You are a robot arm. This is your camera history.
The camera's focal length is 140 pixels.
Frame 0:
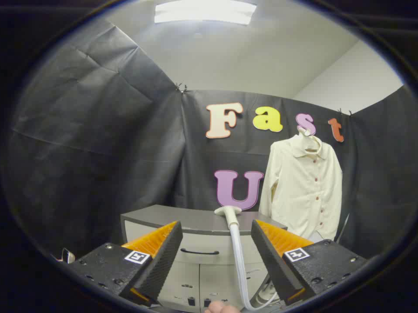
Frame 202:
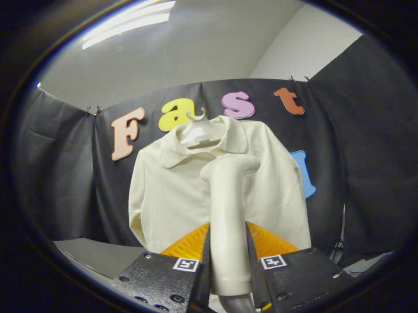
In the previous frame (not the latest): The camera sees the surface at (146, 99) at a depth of 65.1 cm.
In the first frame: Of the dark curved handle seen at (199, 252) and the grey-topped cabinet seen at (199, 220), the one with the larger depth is the grey-topped cabinet.
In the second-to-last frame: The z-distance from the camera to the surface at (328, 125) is 94.0 cm.
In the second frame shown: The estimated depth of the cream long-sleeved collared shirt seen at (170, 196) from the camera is 30.6 cm.
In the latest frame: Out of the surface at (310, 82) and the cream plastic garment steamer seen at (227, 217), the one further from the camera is the surface at (310, 82).
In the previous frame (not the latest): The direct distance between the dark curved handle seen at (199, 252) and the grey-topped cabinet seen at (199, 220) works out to 13.3 cm.
